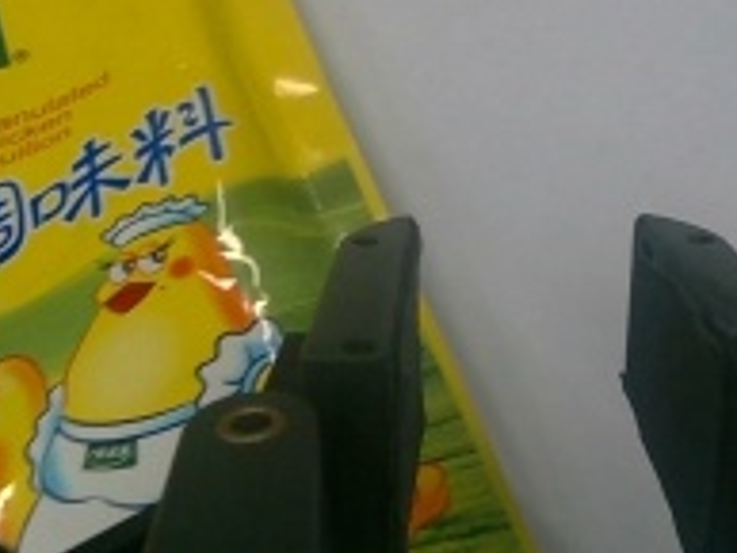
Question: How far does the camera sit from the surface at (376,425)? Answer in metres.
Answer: 0.075m

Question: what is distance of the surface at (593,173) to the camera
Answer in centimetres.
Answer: 17.2cm

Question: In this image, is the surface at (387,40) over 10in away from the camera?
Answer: no

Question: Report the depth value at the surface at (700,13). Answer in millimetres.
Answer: 191mm

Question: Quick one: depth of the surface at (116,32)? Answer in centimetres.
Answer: 17.3cm

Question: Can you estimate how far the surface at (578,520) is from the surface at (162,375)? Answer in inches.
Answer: 2.8in

